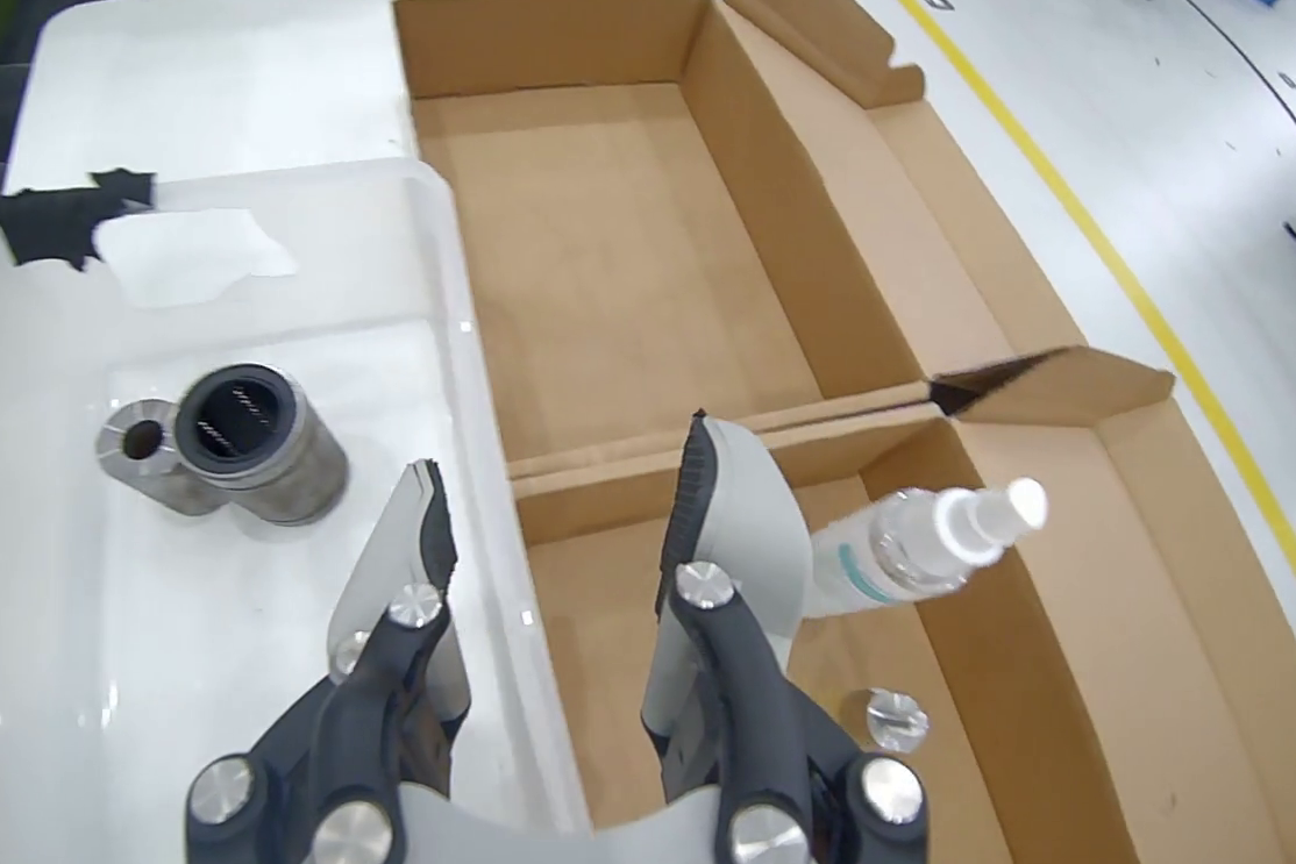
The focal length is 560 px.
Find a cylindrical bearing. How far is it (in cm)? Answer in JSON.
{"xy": [292, 479], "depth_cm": 22.8}
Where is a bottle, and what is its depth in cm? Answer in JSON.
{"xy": [917, 543], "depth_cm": 18.7}
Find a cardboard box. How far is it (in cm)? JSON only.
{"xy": [705, 202], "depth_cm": 37.5}
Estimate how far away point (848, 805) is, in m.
0.07
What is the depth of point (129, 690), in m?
0.24
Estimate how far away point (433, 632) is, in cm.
8.5
